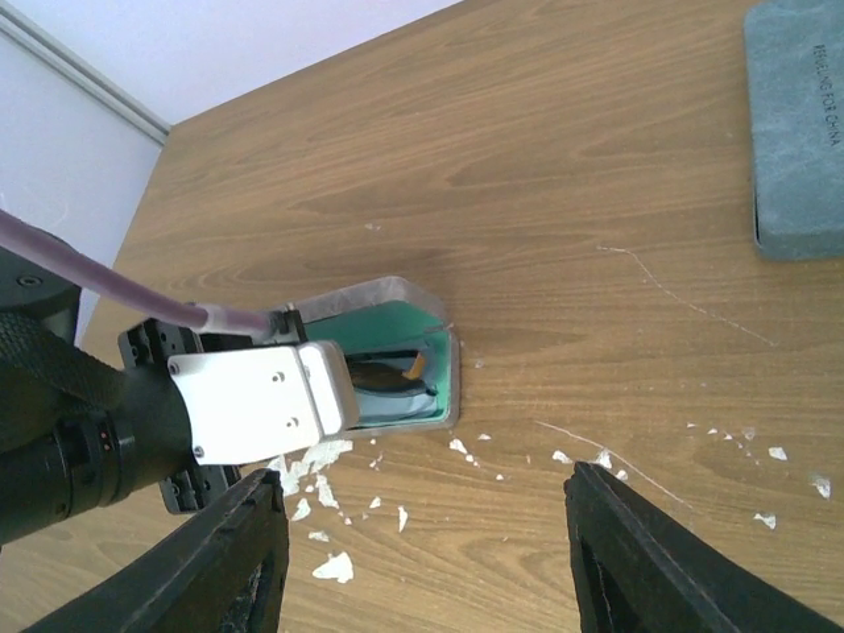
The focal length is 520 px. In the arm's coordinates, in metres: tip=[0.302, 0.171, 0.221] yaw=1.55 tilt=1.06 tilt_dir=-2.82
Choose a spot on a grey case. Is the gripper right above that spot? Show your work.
Grey case: pixel (793, 36)
Spot straight below the gripper: (643, 559)
Error right in the image ≈ 0.138 m
Error up in the image ≈ 0.255 m
Image right, in the arm's axes = (cos(yaw), sin(yaw)) = (cos(1.55), sin(1.55)) = (0.021, 1.000)
Image up, in the arm's axes = (-sin(yaw), cos(yaw)) = (-1.000, 0.021)
Move = error right * image right + error up * image up = 0.138 * (0.021, 1.000) + 0.255 * (-1.000, 0.021) = (-0.252, 0.143) m
Target = tip + move = (0.302, 0.171) + (-0.252, 0.143) = (0.050, 0.314) m
Distance to move = sqrt((-0.252)^2 + 0.143^2) = 0.290 m
Lined up (within 0.02 m)? 0.290 >= 0.02, so no
